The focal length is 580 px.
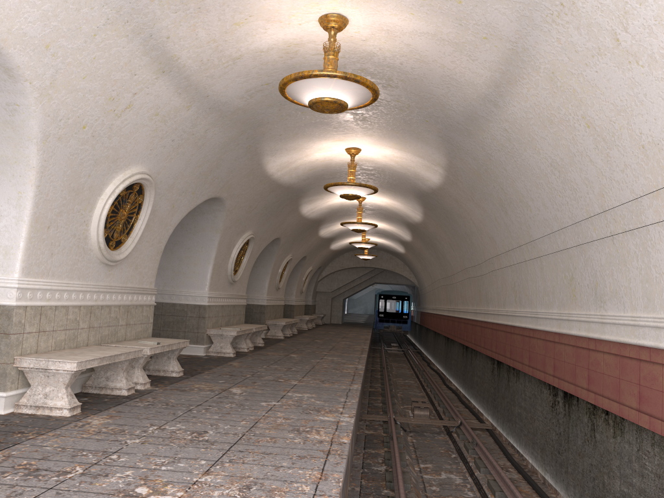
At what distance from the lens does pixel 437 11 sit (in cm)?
521

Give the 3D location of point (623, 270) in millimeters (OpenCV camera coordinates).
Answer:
(2674, 199, 5276)

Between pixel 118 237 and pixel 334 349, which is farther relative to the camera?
pixel 334 349

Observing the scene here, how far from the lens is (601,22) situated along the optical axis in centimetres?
396

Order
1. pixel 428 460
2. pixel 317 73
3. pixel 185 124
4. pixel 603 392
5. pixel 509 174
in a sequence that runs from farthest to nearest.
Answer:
pixel 428 460, pixel 509 174, pixel 185 124, pixel 603 392, pixel 317 73

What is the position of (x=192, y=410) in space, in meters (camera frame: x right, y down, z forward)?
(-1.42, 1.64, 5.83)

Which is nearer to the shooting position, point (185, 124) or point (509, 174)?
point (185, 124)

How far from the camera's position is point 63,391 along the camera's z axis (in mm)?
5301

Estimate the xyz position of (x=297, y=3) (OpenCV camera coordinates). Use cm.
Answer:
(-33, -233, 547)

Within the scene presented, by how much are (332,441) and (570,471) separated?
11.6 feet

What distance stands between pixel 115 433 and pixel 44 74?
9.76 ft

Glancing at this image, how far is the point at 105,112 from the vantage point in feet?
18.5

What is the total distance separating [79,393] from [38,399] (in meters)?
1.15

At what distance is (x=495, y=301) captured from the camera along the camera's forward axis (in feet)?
36.2

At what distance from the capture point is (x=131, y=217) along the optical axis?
296 inches

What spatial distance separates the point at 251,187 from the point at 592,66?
23.9 ft

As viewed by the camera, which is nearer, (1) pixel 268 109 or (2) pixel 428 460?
(1) pixel 268 109

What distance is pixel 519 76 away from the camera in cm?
543

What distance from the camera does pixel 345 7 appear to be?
18.2 feet

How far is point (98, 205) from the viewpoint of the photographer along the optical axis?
6403 mm

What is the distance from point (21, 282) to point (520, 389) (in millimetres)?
7414

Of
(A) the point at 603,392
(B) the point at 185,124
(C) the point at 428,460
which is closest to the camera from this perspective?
(A) the point at 603,392

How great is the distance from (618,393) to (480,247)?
20.4ft
